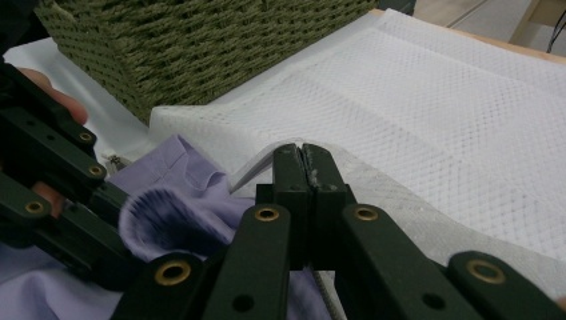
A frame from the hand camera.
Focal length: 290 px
Q1. Give the depth of the white towel near x=434, y=114 relative to the camera. (in inches)
A1. 10 in.

Q2. Between the surface at x=353, y=39 and the surface at x=290, y=204, which is nearer the lens?
A2. The surface at x=290, y=204.

Q3. Could you estimate how far the surface at x=282, y=75 is from the camera? (in inches)
A3. 12 in.

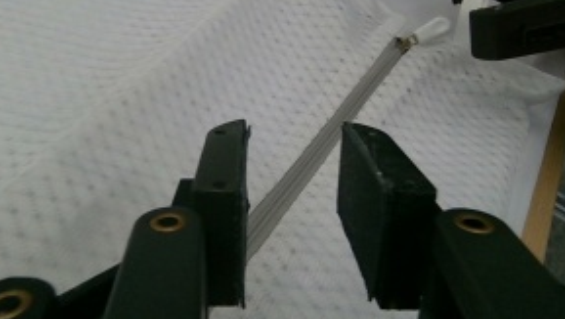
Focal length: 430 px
Q4. Give the depth of the zipper near x=327, y=141 relative to the camera. (in inches)
A4. 7 in.

Q5. Between the surface at x=323, y=145 and the surface at x=128, y=220, which is nearer the lens?
A5. The surface at x=128, y=220.

Q6. Could you estimate how far the surface at x=0, y=226 is from the camera? (in inches)
A6. 5 in.

